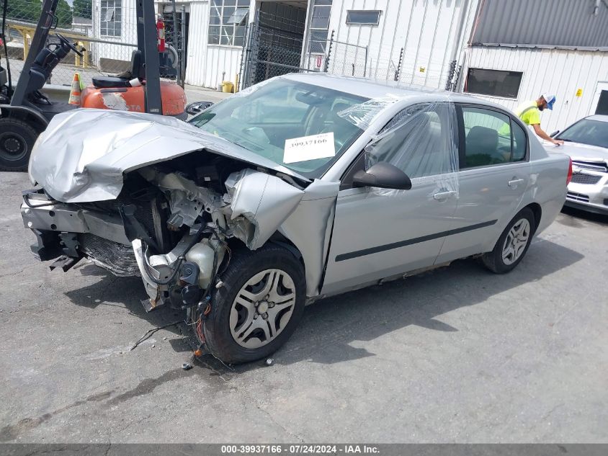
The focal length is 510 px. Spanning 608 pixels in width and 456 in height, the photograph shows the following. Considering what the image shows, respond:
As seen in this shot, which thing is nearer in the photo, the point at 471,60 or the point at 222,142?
the point at 222,142

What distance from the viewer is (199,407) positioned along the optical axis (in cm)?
280

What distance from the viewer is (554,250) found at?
6459 millimetres

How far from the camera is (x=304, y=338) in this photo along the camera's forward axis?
11.9 feet

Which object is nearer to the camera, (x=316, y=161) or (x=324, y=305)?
(x=316, y=161)

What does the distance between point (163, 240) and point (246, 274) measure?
0.62 meters

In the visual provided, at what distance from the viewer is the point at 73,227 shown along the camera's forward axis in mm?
3227

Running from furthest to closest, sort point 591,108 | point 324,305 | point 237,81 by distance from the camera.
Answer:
point 237,81, point 591,108, point 324,305

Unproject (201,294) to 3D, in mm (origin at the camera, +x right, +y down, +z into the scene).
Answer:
(-608, 397, 2996)

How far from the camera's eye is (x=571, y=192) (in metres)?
8.22

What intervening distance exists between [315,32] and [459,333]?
15.5 meters

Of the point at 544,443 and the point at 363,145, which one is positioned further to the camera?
the point at 363,145

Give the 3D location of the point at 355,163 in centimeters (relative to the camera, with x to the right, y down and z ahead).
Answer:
(35, -43, 340)

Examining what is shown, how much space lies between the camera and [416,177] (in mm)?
3840

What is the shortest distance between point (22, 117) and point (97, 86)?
106cm

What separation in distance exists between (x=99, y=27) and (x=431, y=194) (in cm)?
2491

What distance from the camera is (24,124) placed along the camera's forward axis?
669 centimetres

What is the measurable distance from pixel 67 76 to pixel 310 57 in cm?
844

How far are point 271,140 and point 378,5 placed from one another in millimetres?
13088

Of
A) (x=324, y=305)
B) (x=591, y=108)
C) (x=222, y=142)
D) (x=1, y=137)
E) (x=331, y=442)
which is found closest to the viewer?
(x=331, y=442)

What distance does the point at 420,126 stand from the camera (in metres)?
3.92

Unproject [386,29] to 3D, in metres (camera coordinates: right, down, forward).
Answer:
(2.45, -5.88, 15.02)

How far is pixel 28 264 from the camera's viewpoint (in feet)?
13.9
